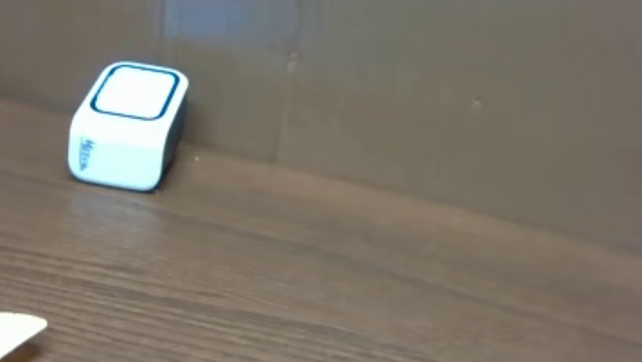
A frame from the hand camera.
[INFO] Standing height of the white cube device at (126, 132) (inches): 3.4
